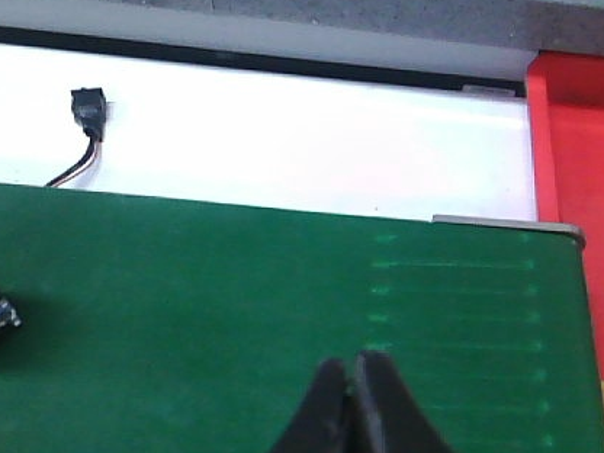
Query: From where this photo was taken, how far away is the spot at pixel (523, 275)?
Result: around 13.6in
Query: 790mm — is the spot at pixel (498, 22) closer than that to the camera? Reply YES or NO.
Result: YES
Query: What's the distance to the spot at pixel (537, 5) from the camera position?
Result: around 17.1in
